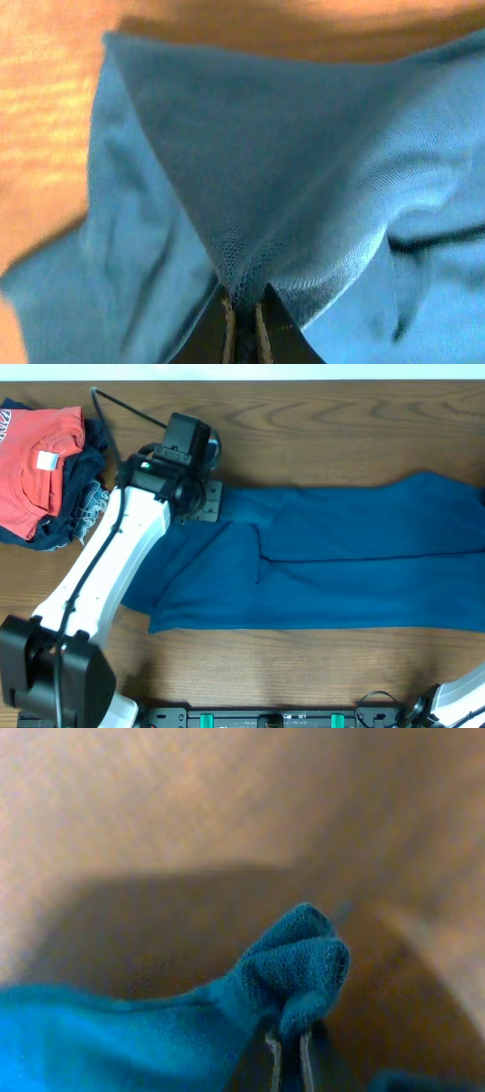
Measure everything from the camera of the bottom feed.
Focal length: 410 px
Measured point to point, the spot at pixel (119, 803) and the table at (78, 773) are 30 mm apart.
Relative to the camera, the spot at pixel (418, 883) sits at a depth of 148 mm.
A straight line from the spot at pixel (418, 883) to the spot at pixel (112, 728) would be 162 mm long.
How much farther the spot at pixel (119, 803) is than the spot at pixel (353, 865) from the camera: 43 mm.
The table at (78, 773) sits 211 mm from the camera.
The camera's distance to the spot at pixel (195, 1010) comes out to 172 mm.
